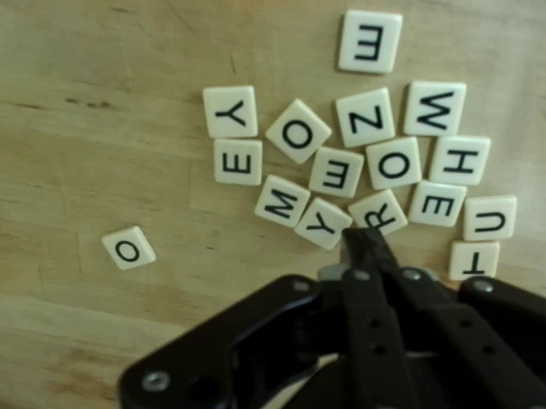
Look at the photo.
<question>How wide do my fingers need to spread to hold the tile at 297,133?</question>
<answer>1.9 centimetres</answer>
